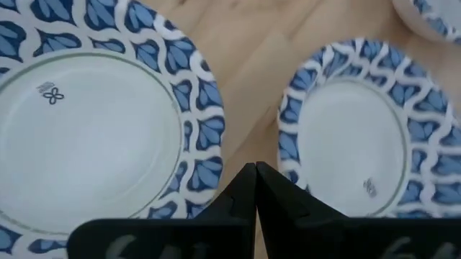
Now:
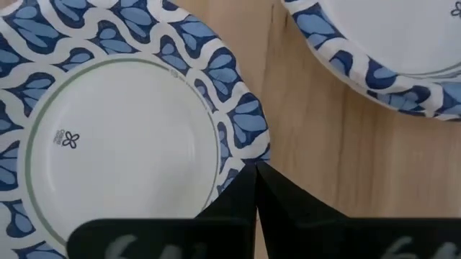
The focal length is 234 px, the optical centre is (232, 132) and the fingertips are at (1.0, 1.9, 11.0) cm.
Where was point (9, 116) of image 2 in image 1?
[19, 47]
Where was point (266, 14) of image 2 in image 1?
[263, 109]
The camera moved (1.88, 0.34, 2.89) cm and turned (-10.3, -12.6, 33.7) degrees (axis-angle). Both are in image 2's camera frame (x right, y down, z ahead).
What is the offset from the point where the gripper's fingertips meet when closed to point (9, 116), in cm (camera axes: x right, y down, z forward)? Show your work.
In image 1: (19, 47)
Lens distortion: small
Without the rotation = (19, 47) rotated by (10.3, 12.6, -33.7) degrees = (72, 123)
Disparity in x = 72 − 9 = 63 px
Pixels from centre = 72 − 232 = -160 px
Depth = (focal length × move right − pixels from centre × move ahead) / disparity = (234 × 1.88 − (-160) × 2.89) / 63 = (439.92 − (-462.4)) / 63 = 902.32 / 63 = 14.3 cm
Right of the camera ≈ -13.9 cm
Down from the camera ≈ -0.9 cm
From the fingertips = (right, down, depth) − fingertips = (-13.9, -0.9, 14.3) − (1.0, 1.9, 11.0) = (-14.9, -2.8, 3.3) cm
Is that point where the fingertips would close? no
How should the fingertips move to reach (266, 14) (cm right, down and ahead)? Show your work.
In image 1: (263, 109)
Lens distortion: small, but the shift is too small to rely on once the turn is undone
Depth by eye ≈ 15.7 cm
Right of the camera = (x − centre x) × depth / focal length = (266 − 232) × 15.7 / 234 = 2.3 cm
Down from the camera = (y − centre y) × depth / focal length = (14 − 132) × 15.7 / 234 = -7.9 cm
From the fingertips = (right, down, depth) − fingertips = (2.3, -7.9, 15.7) − (1.0, 1.9, 11.0) = (1.3, -9.8, 4.7) cm
Is that point where the fingertips would close? no
